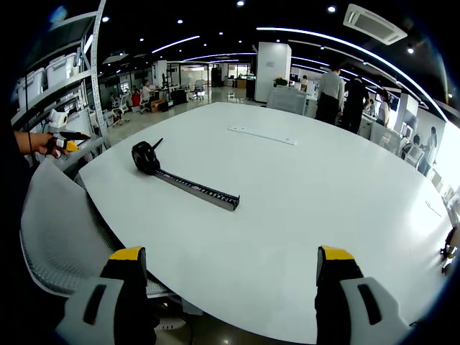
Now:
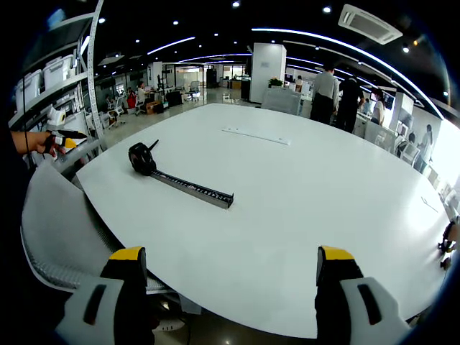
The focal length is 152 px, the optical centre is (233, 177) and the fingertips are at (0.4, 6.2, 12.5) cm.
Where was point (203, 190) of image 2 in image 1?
[208, 191]
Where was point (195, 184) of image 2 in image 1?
[200, 185]
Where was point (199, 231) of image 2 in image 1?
[202, 233]
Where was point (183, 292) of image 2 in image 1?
[184, 295]
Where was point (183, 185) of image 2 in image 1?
[188, 186]
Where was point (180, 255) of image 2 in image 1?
[180, 255]
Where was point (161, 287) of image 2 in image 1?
[163, 291]
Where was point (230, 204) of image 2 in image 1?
[236, 206]
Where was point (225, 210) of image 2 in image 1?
[229, 212]
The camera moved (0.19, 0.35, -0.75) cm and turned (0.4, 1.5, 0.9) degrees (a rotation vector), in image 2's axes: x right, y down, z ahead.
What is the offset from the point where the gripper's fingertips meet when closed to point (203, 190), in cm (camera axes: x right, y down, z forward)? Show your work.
In image 1: (208, 191)
Lens distortion: small
Corrected for the turn = (208, 191) rotated by (-0.4, -1.5, -0.9) degrees = (204, 193)
Disparity in y = 193 - 190 = 3 px, too small to triangulate
Depth by eye ≈ 33.2 cm
Right of the camera = (x - centre x) · depth / focal length = (203 - 233) · 33.2 / 152 = -6.6 cm
Down from the camera = (y - centre y) · depth / focal length = (190 - 177) · 33.2 / 152 = 2.8 cm
From the fingertips = (right, down, depth) - fingertips = (-6.6, 2.8, 33.2) - (0.4, 6.2, 12.5) = (-7.0, -3.4, 20.7) cm
If I closed now, would that point be between the fingertips? no
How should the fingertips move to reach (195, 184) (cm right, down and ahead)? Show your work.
In image 1: (200, 185)
Lens distortion: small
Corrected for the turn = (200, 185) rotated by (-0.4, -1.5, -0.9) degrees = (196, 187)
Disparity in y = 187 - 184 = 3 px, too small to triangulate
Depth by eye ≈ 34.8 cm
Right of the camera ≈ -8.9 cm
Down from the camera ≈ 1.5 cm
From the fingertips = (right, down, depth) - fingertips = (-8.9, 1.5, 34.8) - (0.4, 6.2, 12.5) = (-9.3, -4.7, 22.3) cm
If I closed now, would that point be between the fingertips? no
